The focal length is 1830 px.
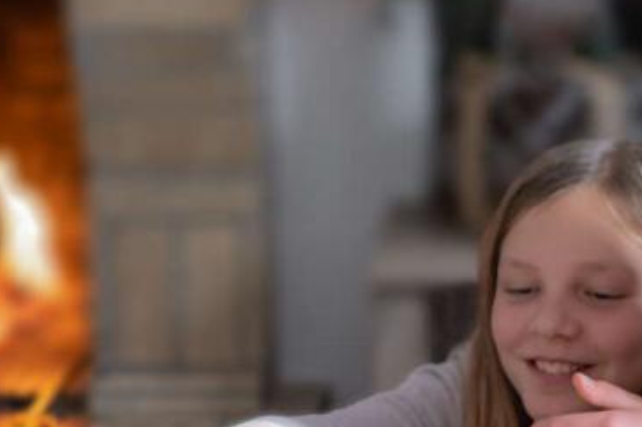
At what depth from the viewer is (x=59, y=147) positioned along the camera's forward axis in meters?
4.19

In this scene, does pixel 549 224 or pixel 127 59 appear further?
pixel 127 59

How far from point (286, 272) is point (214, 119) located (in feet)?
1.44

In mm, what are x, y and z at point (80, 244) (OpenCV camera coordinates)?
(-549, 71, 4212)

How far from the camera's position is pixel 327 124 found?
397cm

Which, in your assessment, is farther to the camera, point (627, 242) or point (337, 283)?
point (337, 283)

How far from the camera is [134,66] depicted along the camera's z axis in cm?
373

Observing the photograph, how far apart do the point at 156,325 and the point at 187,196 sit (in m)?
0.28

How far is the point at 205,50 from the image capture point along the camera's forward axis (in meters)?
3.73

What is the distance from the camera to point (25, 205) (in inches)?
163

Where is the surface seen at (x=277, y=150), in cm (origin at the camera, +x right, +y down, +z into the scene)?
(-9, -14, 398)

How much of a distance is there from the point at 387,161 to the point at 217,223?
1.40 feet

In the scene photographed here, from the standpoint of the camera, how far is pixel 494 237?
194 centimetres

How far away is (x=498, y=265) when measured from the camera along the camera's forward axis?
1928 mm

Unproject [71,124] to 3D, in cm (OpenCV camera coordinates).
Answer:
(-56, -20, 418)

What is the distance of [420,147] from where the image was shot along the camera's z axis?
3.99 m

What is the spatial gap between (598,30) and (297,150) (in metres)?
0.70

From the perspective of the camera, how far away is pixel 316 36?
392 centimetres

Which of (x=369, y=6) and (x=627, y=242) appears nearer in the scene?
(x=627, y=242)

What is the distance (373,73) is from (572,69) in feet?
1.60

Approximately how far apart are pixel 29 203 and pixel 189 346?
1.91ft
